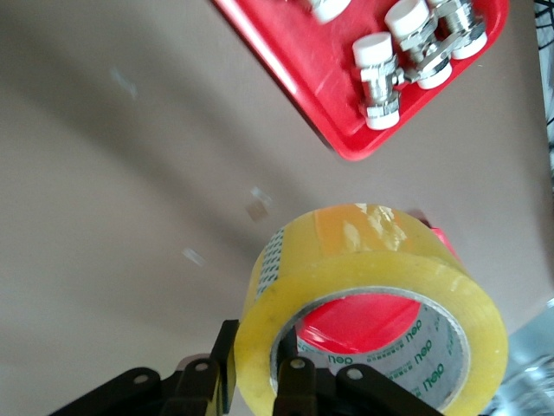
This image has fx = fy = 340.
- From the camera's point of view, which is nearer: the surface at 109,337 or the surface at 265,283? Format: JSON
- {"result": "surface at 265,283"}
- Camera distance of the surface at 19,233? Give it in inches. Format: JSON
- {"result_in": 15.0}
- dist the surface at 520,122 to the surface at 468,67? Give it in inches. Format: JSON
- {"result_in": 7.0}
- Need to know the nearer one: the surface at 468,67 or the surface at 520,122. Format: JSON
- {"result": "surface at 468,67"}
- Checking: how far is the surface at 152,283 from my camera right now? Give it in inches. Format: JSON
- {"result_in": 19.2}
